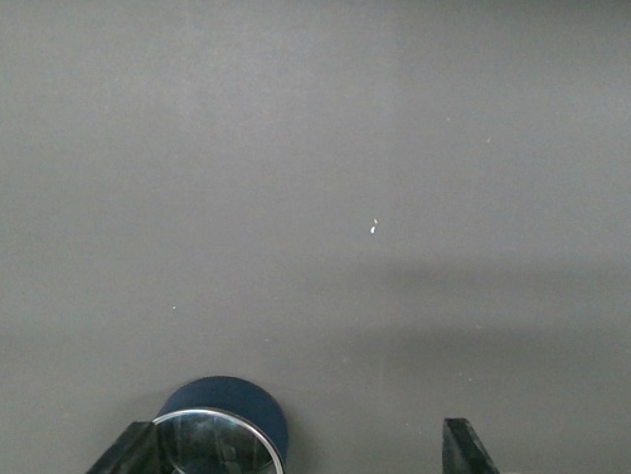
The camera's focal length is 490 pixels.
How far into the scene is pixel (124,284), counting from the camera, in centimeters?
Approximately 55.0 cm.
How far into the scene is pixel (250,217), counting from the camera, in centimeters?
It's about 53.0 cm away.
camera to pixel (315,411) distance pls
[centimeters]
I'd say 56.9 cm.
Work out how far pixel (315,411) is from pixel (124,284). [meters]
Estimated: 0.264 m.
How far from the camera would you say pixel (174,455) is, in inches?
Roughly 20.0 in from the viewpoint.
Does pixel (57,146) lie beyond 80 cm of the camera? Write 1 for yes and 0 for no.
0
